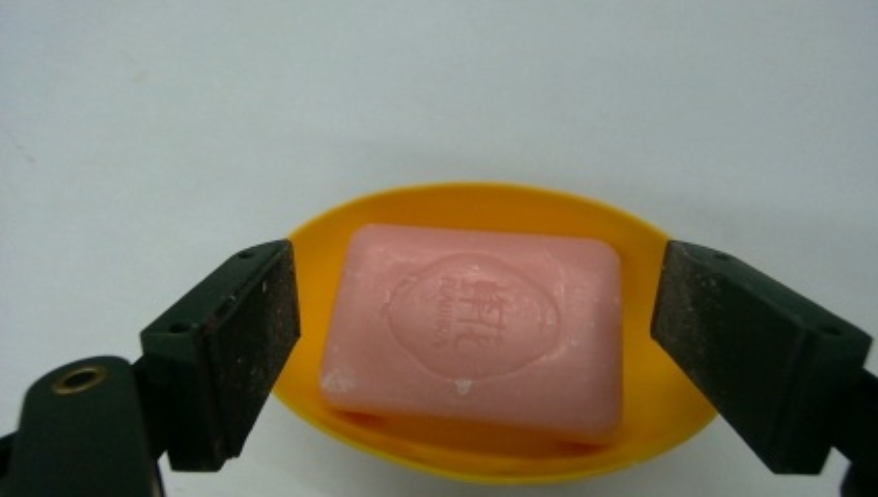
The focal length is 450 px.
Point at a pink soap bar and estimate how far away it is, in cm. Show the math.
Location: (473, 336)
Endpoints: (333, 307), (619, 344)
Size in pixels = √((619 − 333)² + (344 − 307)²) = 288 px
Actual size ≈ 7.4 cm
Distance from the camera = focal length × actual size ÷ size in pixels = 450 × 7.4 ÷ 288 = 11.6 cm
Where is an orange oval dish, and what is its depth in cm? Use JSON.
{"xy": [464, 450], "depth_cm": 11.3}
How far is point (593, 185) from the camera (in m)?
0.187
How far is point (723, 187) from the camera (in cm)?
17.8
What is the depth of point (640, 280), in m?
0.126
